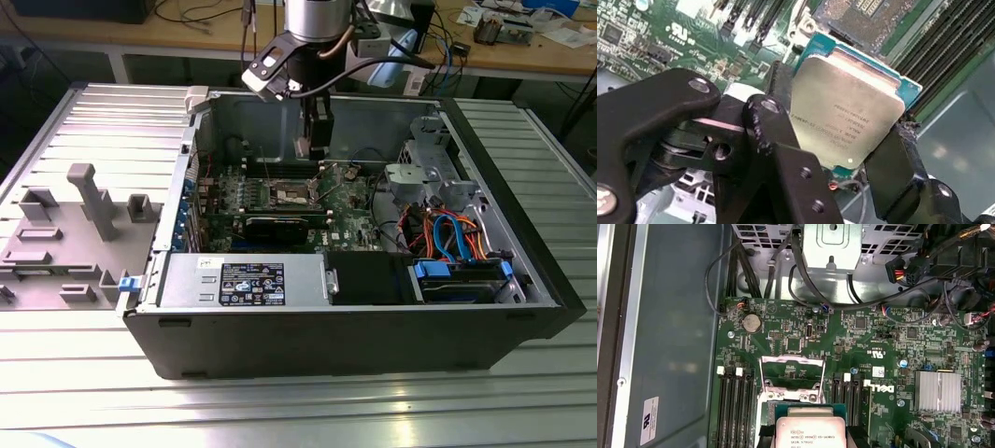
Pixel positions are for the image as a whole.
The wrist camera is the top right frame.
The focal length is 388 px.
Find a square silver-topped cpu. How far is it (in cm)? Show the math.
Pixel: (846, 108)
Edges: (792, 79), (887, 134)
Apparent size = sqrt((887 - 792)^2 + (134 - 79)^2) = 110 px
Real size: about 4.3 cm
Distance = focal length * real size / apparent size = 388 * 4.3 / 110 = 15.2 cm
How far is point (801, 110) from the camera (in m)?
0.153
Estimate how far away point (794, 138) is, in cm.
10.3
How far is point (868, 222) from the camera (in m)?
0.301
